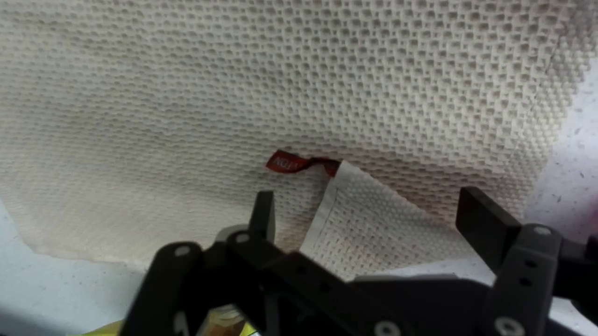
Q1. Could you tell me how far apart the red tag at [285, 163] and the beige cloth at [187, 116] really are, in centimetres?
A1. Around 6.1 centimetres, point to point.

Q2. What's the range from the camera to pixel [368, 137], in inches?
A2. 6.9 inches, roughly.

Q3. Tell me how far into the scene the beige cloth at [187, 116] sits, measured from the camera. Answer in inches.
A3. 7.5 inches.

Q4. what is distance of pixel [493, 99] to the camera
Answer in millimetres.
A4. Close to 153 millimetres.

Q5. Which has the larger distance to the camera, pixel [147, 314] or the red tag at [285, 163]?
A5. I think the red tag at [285, 163].

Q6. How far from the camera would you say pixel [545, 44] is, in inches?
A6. Its depth is about 5.4 inches.

